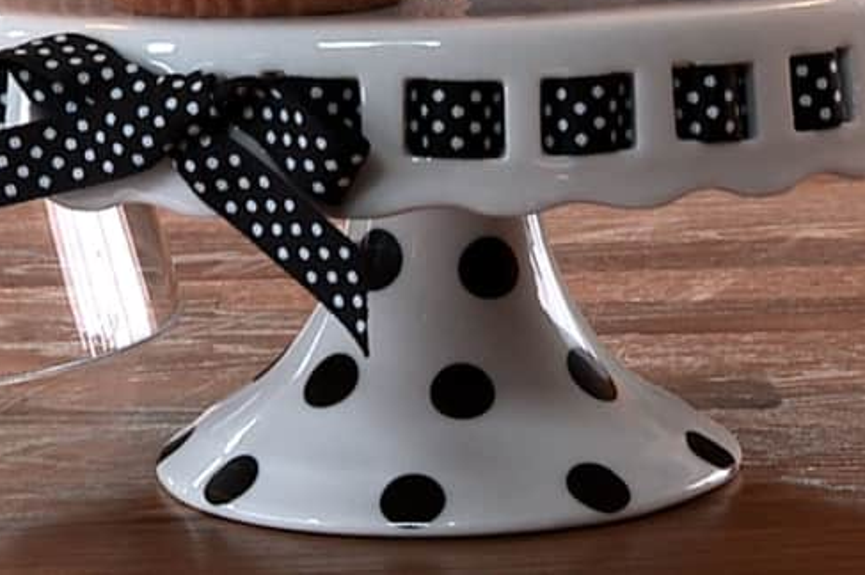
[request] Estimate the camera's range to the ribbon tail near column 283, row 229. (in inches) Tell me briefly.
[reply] The ribbon tail near column 283, row 229 sits 23.5 inches from the camera.
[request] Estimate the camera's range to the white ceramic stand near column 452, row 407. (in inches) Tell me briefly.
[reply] The white ceramic stand near column 452, row 407 sits 26.9 inches from the camera.
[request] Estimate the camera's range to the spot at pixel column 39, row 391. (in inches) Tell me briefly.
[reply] The spot at pixel column 39, row 391 sits 30.2 inches from the camera.
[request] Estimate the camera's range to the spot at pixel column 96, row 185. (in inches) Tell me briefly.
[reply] The spot at pixel column 96, row 185 sits 23.9 inches from the camera.
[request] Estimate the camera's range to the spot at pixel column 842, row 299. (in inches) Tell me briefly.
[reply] The spot at pixel column 842, row 299 sits 32.7 inches from the camera.
